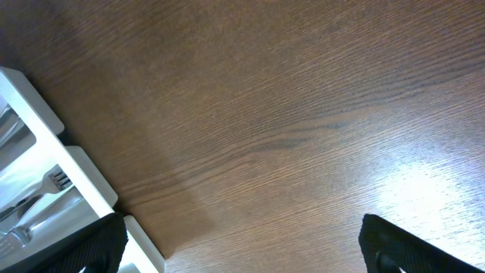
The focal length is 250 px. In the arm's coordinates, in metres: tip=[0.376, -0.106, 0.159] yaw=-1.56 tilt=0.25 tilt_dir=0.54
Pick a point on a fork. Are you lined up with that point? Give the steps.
Fork: at (19, 236)
Where the gripper would land: (261, 135)
Gap right in the image: about -0.321 m
Gap up in the image: about -0.151 m
Image right, in the arm's axes = (cos(yaw), sin(yaw)) = (cos(-1.56), sin(-1.56)) = (0.011, -1.000)
Image up, in the arm's axes = (-sin(yaw), cos(yaw)) = (1.000, 0.011)
Move = gap right * image right + gap up * image up = -0.321 * (0.011, -1.000) + (-0.151) * (1.000, 0.011) = (-0.155, 0.319) m
Target = tip + move = (0.376, -0.106) + (-0.155, 0.319) = (0.221, 0.213) m
Distance to move = sqrt((-0.155)^2 + 0.319^2) = 0.355 m
Lined up (within 0.02 m)? 0.355 >= 0.02, so no
